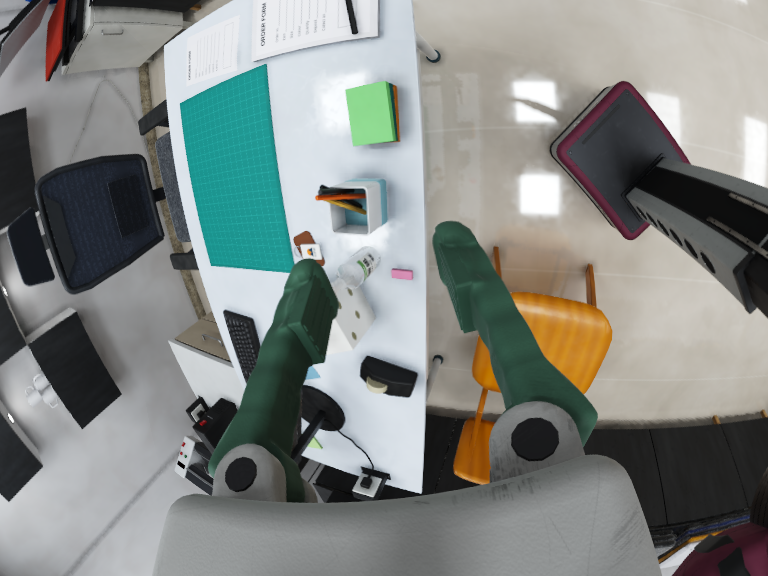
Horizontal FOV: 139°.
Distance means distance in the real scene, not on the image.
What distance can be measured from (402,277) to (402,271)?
1.3 centimetres

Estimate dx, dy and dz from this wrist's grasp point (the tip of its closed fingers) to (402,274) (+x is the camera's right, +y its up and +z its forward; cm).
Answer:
(3.8, 2.0, 49.7)

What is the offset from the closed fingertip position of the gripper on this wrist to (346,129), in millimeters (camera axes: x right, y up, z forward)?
(-71, 293, 409)

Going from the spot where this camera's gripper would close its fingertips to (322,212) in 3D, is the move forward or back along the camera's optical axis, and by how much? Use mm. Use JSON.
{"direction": "forward", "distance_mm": 511}

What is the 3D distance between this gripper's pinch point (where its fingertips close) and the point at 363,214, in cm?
44.8

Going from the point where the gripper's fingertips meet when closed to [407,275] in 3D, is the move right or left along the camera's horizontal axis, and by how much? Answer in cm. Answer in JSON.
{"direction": "right", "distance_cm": 4.8}

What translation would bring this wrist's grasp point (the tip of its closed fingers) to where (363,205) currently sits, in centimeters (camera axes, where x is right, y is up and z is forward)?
(-3.6, 14.2, 42.2)

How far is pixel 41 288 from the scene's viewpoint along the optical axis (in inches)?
41.78

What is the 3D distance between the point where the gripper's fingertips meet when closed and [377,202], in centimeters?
42.2

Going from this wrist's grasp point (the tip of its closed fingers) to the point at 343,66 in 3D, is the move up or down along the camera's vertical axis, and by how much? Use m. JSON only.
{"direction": "up", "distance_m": 0.406}

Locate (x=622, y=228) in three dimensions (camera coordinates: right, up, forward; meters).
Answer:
(0.804, 0.201, 0.841)

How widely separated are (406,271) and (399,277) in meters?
0.021

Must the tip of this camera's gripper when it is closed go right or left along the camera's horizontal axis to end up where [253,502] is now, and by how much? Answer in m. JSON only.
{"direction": "left", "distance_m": 0.023}

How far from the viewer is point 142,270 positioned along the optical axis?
70.05 inches

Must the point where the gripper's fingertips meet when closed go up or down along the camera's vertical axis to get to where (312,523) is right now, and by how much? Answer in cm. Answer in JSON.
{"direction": "down", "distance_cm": 4.3}

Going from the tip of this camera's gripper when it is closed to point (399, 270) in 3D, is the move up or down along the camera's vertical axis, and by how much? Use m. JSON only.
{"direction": "up", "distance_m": 0.028}

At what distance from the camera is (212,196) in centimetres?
74.0

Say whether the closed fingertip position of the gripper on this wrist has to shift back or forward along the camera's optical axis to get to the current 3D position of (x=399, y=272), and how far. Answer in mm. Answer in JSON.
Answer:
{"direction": "forward", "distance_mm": 497}

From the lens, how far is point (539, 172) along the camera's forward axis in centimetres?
107.9

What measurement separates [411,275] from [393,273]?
0.038 metres
